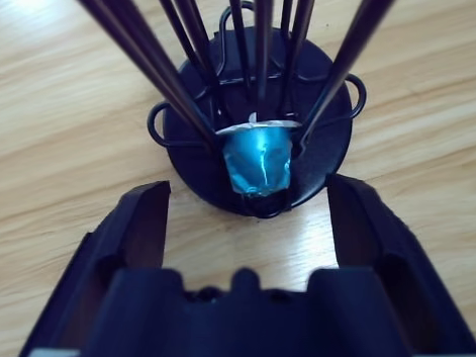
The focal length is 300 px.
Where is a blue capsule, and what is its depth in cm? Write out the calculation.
Pixel: (258, 160)
Opposite edges: (247, 196), (258, 121)
Size in pixels = √((258 − 247)² + (196 − 121)²) = 76 px
Real size ≈ 3.0 cm
Depth = focal length × real size ÷ size in pixels = 300 × 3.0 ÷ 76 = 11.8 cm
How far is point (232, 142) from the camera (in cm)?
11.3
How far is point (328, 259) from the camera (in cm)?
17.9
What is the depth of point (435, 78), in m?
0.177
